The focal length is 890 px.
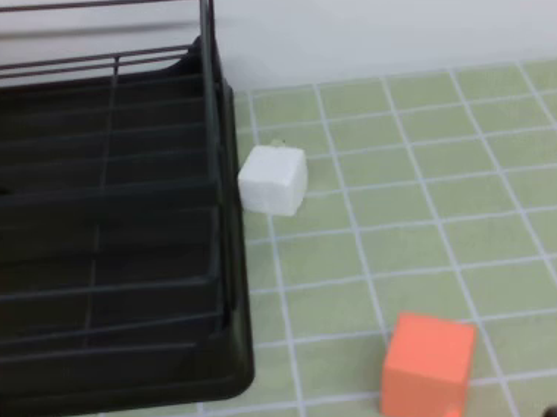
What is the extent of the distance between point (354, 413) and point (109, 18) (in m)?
0.354

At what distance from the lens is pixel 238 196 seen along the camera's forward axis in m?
0.550

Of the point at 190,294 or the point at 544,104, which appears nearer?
the point at 190,294

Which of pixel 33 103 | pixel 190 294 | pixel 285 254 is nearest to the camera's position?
pixel 190 294

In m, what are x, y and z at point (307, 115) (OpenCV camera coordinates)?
(0.020, -0.065, 0.625)

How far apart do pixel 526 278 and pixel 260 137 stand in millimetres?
205

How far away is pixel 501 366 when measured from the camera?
0.453m

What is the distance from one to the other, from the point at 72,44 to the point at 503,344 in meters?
0.378

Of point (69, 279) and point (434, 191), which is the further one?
point (434, 191)

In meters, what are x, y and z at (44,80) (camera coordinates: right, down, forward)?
(-0.173, -0.095, 0.657)

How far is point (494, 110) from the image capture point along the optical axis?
2.040 ft

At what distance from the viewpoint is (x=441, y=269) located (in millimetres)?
506

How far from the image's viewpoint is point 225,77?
0.679 m

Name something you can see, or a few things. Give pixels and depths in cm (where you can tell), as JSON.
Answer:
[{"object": "orange cube", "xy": [428, 369], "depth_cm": 40.9}, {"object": "white cube", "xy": [271, 179], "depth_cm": 53.9}, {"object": "rack", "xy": [74, 226]}]

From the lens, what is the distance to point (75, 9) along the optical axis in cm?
63.7

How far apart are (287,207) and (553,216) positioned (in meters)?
0.158

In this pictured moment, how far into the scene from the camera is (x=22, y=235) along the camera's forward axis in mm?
511

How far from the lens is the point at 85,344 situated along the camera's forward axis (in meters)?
0.434
